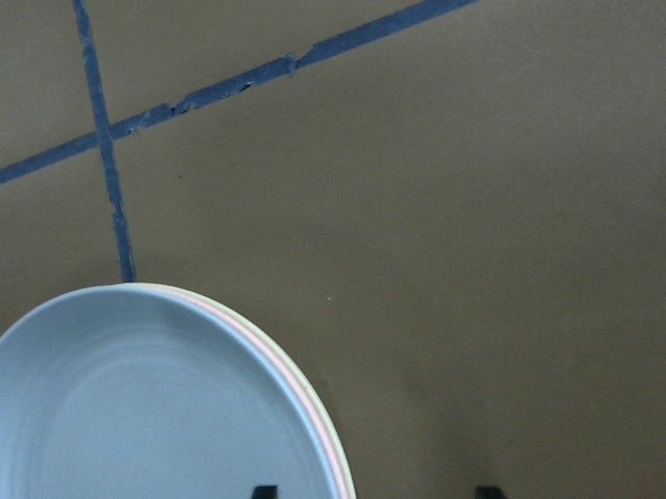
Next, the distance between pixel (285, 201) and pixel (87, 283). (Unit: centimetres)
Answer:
13.6
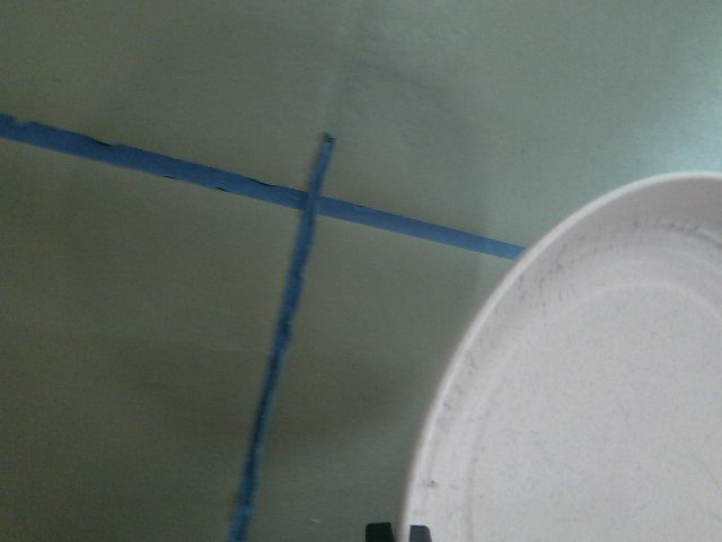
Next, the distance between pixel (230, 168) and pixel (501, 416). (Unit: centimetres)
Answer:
16.9
